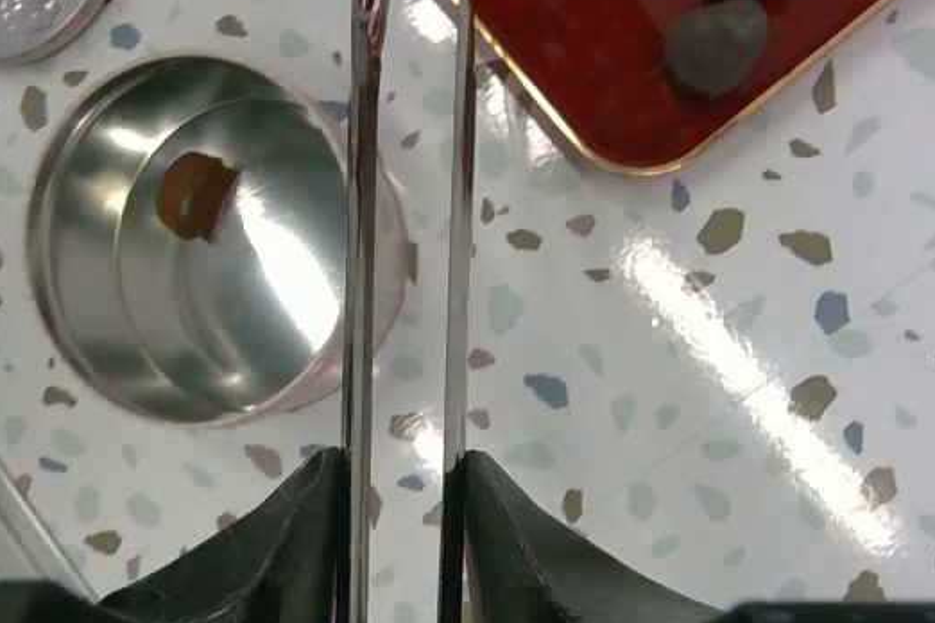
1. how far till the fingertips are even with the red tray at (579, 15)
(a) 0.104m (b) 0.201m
b
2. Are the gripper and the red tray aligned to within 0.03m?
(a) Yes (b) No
b
